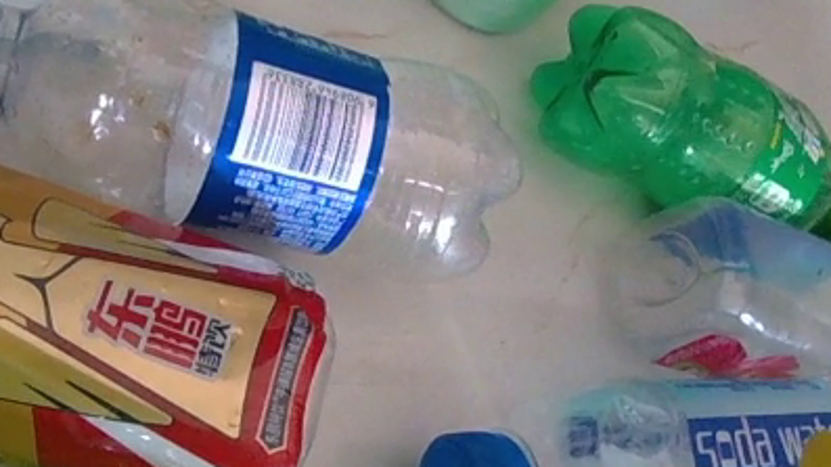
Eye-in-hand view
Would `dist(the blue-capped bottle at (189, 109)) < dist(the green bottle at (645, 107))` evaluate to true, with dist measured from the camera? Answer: yes
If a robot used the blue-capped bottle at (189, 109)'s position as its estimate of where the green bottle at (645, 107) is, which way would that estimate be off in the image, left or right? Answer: left
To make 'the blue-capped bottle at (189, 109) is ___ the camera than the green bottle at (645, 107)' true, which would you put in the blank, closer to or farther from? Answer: closer to
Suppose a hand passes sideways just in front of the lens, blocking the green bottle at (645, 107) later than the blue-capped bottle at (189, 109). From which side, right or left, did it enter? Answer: left
